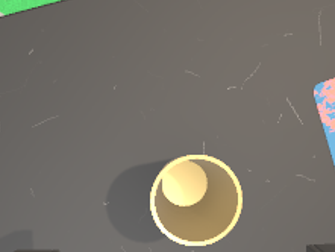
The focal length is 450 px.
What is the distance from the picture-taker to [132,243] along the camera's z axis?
39.3 centimetres

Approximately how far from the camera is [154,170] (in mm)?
392

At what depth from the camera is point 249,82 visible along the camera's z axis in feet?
1.297

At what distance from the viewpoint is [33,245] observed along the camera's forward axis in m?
0.386

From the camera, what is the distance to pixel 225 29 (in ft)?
1.287

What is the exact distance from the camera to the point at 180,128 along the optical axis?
39.2 cm

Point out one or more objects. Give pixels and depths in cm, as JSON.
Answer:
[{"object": "cup", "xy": [196, 199], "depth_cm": 39.1}]
